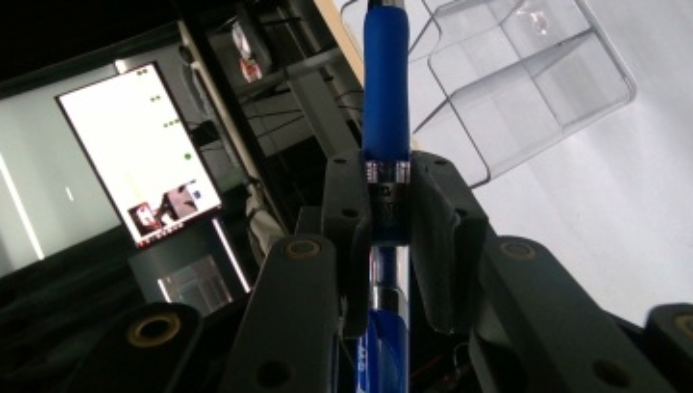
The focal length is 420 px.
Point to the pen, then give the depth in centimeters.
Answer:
[385, 97], 9.0 centimeters

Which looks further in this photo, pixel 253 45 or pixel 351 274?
pixel 253 45

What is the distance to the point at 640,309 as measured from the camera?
10.93 inches

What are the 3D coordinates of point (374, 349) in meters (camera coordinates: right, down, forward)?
(0.006, 0.032, 0.089)

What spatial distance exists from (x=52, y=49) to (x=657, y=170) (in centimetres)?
179.6

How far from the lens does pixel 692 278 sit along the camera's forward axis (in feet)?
0.760

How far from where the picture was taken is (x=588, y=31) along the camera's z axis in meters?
0.214

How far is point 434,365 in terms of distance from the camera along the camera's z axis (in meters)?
1.929

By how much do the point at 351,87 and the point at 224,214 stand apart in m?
0.969

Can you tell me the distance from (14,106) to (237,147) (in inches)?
66.03

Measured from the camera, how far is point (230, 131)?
129.7 centimetres

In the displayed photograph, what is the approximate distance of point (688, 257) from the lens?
0.228 meters

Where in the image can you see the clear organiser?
[520,76]

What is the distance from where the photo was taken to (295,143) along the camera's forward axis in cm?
219.6

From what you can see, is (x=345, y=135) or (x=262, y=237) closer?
(x=262, y=237)

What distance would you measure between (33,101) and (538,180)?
265.4 centimetres

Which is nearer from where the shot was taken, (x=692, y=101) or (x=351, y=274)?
(x=351, y=274)

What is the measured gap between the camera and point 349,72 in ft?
7.033

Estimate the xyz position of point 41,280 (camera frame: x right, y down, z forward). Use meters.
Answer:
(-1.452, 0.397, 2.037)
